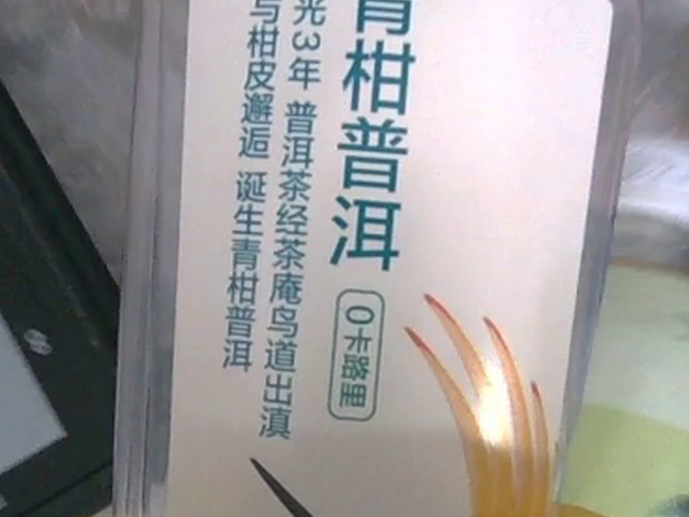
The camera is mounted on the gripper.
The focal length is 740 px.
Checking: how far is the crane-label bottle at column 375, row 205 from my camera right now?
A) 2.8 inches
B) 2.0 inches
A
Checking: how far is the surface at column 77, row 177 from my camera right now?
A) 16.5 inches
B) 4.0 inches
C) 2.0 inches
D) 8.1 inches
D
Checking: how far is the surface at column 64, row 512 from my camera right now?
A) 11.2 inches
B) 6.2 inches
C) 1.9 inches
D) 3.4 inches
B
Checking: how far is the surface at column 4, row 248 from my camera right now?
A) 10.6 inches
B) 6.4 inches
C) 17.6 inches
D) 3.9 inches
B
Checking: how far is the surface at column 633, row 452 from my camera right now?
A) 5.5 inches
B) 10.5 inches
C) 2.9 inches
A
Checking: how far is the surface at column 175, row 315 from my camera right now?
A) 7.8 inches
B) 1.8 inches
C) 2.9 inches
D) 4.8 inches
C
